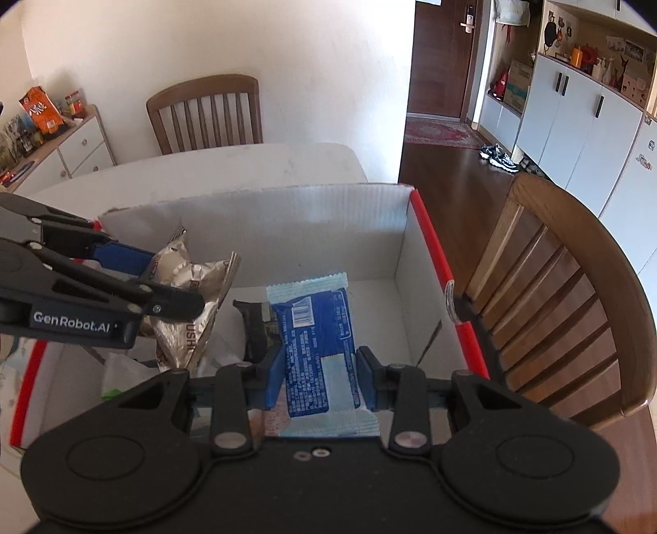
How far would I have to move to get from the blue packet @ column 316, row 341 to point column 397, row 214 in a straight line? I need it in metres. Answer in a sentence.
The distance of the blue packet @ column 316, row 341 from point column 397, row 214 is about 0.140 metres.
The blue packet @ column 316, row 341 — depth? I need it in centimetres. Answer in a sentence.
Measured from the camera, the blue packet @ column 316, row 341 is 15.0 centimetres away.
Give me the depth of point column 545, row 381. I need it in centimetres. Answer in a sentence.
Measured from the camera, point column 545, row 381 is 43.7 centimetres away.
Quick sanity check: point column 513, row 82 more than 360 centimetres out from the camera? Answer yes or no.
No
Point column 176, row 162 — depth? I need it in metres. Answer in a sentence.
In camera coordinates, point column 176, row 162 has a depth of 0.492 metres.
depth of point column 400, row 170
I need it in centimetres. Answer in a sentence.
The camera is separated from point column 400, row 170 by 188.4 centimetres.
